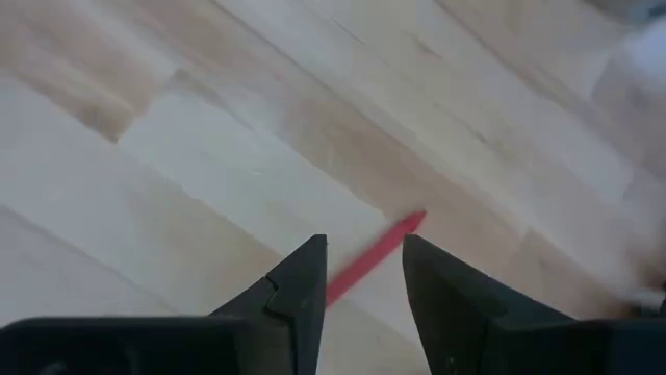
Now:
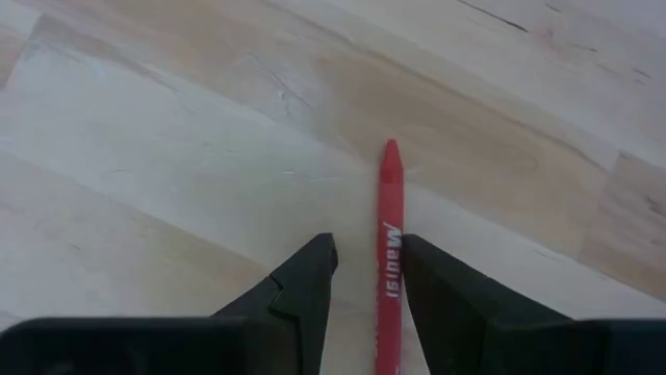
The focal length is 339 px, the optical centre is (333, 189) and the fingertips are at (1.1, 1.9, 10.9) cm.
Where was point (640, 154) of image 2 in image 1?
[540, 232]
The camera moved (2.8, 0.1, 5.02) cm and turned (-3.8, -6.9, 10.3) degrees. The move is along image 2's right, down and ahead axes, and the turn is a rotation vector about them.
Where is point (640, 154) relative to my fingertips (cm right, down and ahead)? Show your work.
Match in image 1: (540, 232)
Lens distortion: small
Without the rotation = (540, 232) rotated by (3.8, 6.9, -10.3) degrees = (603, 167)
Shift in x = 603 - 640 = -37 px
Pixels from centre = 603 - 333 = 270 px
Depth = (focal length * move right - pixels from centre * move ahead) / shift = (339 * 2.8 - 270 * 5.02) / (-37) = (949.2 - 1355.4) / (-37) = -406.2 / (-37) = 11.0 cm
Right of the camera: about 10.1 cm
Down from the camera: about -1.1 cm
Offset = (right, down, depth) - fingertips = (10.1, -1.1, 11.0) - (1.1, 1.9, 10.9) = (9.0, -3.0, 0.1) cm
Would closing now pinch that exact spot? no
